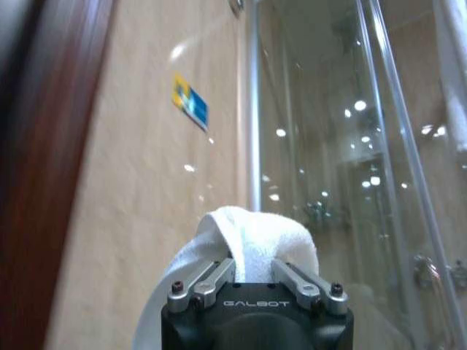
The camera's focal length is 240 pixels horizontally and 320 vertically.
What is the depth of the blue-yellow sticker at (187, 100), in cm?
53.9
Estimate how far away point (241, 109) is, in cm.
79.3
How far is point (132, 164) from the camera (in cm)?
40.6
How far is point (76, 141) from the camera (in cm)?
31.6
